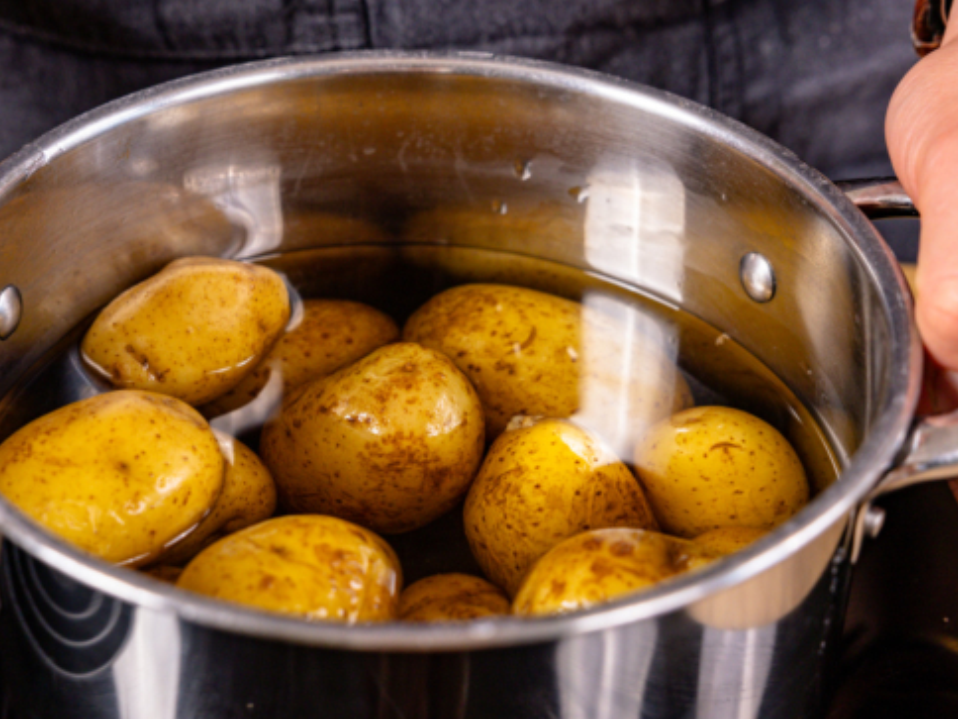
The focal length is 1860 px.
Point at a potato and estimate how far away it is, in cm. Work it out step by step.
Pixel: (549, 357)
Edges: (410, 317), (689, 399)
Size in pixels = √((689 - 410)² + (399 - 317)²) = 291 px
Real size ≈ 8.2 cm
Distance = focal length × real size / size in pixels = 1860 × 8.2 / 291 = 52.4 cm
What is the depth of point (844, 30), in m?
0.69
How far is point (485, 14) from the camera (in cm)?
65.6
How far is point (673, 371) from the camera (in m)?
0.53
